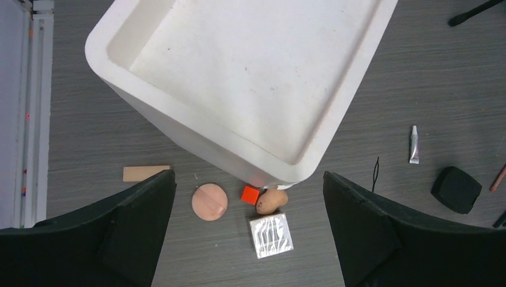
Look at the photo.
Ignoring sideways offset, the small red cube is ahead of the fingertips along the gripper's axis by 12.9 centimeters.
